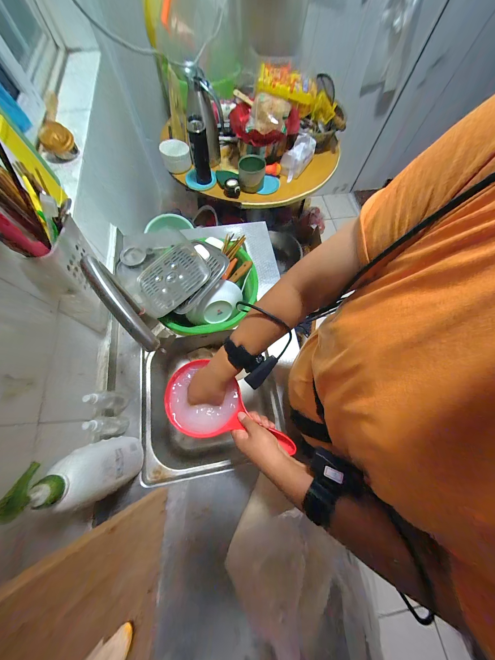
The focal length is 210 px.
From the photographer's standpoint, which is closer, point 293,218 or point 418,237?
point 418,237

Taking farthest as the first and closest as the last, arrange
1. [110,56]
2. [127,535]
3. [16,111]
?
[110,56] > [16,111] > [127,535]

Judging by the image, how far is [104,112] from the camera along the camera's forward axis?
40.84 inches

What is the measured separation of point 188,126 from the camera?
0.668 meters

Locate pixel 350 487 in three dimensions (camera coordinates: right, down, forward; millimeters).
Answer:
(144, 221, 292)

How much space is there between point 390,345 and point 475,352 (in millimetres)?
57

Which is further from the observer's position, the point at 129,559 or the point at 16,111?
the point at 16,111

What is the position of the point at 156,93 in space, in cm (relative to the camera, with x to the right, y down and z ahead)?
(-40.9, -106.3, 94.0)

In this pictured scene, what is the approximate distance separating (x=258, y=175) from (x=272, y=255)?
31.3 cm

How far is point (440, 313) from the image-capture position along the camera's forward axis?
16.8 cm

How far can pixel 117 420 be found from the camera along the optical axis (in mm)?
504

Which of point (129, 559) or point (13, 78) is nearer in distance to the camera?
point (129, 559)

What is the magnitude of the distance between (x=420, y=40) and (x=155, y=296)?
1.751m

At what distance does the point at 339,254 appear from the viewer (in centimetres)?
28.3

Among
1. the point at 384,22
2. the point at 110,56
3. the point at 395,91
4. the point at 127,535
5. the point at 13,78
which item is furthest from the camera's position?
the point at 395,91

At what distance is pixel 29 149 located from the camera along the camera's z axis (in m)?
0.440

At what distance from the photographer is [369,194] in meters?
1.715

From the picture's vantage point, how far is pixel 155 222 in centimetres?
83.5

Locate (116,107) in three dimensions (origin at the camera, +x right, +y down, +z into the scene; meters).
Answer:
(-0.637, -1.080, 1.012)

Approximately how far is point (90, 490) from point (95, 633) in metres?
0.183

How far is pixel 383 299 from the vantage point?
0.711 ft

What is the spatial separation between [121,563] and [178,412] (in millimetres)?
248

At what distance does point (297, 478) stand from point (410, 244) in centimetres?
33.7
